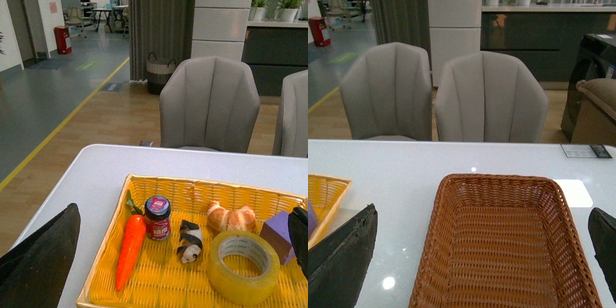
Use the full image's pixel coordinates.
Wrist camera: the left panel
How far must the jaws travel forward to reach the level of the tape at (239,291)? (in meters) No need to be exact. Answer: 0.15 meters
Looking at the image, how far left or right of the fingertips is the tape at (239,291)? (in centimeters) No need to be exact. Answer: 11 centimeters to the right
